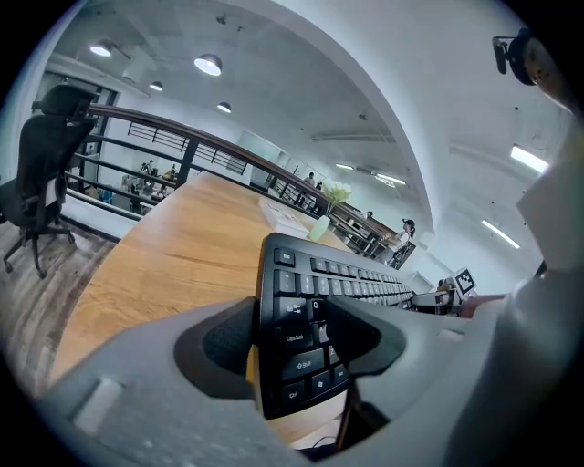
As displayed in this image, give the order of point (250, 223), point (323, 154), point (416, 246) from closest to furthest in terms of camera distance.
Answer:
point (250, 223)
point (416, 246)
point (323, 154)

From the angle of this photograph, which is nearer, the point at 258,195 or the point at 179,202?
the point at 179,202

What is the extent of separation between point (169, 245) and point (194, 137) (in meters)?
0.881

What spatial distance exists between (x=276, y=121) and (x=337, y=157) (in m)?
3.058

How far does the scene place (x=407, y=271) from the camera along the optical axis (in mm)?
4051

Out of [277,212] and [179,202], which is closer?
[179,202]

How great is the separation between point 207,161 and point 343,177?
6117 millimetres

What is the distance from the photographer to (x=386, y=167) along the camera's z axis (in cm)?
417.6

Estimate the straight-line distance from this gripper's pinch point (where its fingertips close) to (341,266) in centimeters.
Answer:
4.6

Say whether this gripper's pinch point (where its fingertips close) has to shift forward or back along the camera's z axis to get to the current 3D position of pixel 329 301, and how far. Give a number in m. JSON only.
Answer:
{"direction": "back", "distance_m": 0.021}

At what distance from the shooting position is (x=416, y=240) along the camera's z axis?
4.059 m

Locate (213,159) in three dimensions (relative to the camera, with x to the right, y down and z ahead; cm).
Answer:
(-335.0, -309.6, 494.0)

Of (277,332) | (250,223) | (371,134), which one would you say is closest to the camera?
(277,332)

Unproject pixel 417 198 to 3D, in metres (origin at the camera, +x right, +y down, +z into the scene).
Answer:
(4.871, -1.328, 4.202)

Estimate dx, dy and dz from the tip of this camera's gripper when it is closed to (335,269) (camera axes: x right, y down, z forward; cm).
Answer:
(3.0, -2.0, 0.8)

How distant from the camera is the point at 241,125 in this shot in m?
4.503

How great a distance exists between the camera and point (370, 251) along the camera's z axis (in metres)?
2.217

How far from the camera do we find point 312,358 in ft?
0.257

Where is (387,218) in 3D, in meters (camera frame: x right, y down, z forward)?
(3.864, -0.568, 4.957)

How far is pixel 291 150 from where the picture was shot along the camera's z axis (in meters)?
5.732

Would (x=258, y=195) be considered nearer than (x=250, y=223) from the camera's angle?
No

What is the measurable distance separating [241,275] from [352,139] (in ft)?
17.370

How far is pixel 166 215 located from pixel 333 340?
385mm

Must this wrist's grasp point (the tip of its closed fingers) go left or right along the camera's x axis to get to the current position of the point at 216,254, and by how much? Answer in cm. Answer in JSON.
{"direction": "left", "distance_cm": 16.1}

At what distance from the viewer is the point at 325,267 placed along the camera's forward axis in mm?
113

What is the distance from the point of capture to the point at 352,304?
7.7cm

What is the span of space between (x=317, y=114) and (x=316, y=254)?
5.215 meters
